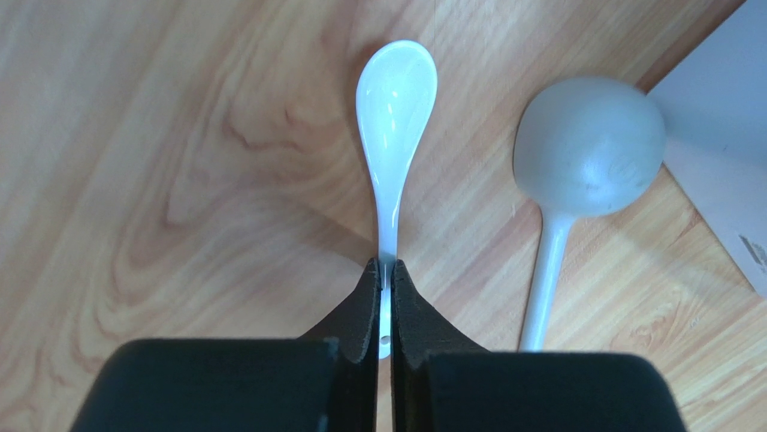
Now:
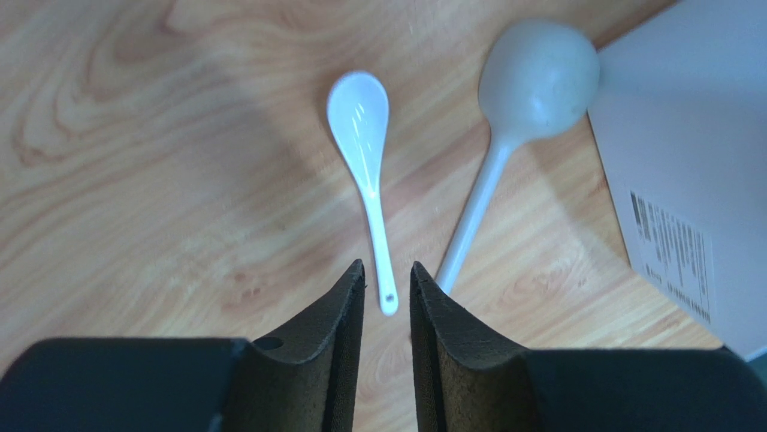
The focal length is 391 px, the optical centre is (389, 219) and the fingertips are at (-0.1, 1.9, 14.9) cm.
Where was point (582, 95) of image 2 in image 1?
[646, 166]
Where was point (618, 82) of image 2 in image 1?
[686, 126]
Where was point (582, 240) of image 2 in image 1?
[683, 281]
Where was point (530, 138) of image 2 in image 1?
[591, 216]
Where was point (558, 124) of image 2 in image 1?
[622, 201]
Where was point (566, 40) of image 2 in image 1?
[610, 100]
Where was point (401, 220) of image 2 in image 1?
[461, 321]
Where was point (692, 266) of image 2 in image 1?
out of view
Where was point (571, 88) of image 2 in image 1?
[631, 164]
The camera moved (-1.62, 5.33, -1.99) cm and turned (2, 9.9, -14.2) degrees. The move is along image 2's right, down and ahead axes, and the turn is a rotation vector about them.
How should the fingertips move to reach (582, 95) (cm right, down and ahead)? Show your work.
Match in image 1: (646, 166)
Lens distortion: small
Without the rotation = (646, 166) rotated by (-2, -9.9, 14.2) degrees = (561, 235)
Disparity in y = 235 - 95 = 140 px
Pixels from centre = 235 - 219 = 16 px
Depth = (focal length × move down - pixels from centre × move ahead) / disparity = (391 × 5.33 - 16 × (-1.99)) / 140 = (2084.03 - (-31.84)) / 140 = 2115.87 / 140 = 15.1 cm
Right of the camera ≈ 7.6 cm
Down from the camera ≈ -4.9 cm
Offset = (right, down, depth) - fingertips = (7.6, -4.9, 15.1) - (-0.1, 1.9, 14.9) = (7.7, -6.8, 0.2) cm
Would the fingertips close on that exact spot? no
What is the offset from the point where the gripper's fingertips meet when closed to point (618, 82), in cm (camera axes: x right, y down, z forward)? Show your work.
Match in image 1: (686, 126)
Lens distortion: small
Without the rotation = (686, 126) rotated by (-2, -9.9, 14.2) degrees = (601, 209)
Disparity in y = 209 - 82 = 127 px
Pixels from centre = 209 - 219 = -10 px
Depth = (focal length × move down - pixels from centre × move ahead) / disparity = (391 × 5.33 - (-10) × (-1.99)) / 127 = (2084.03 - 19.9) / 127 = 2064.13 / 127 = 16.3 cm
Right of the camera ≈ 9.7 cm
Down from the camera ≈ -5.8 cm
Offset = (right, down, depth) - fingertips = (9.7, -5.8, 16.3) - (-0.1, 1.9, 14.9) = (9.8, -7.7, 1.4) cm
Would the fingertips close on that exact spot? no
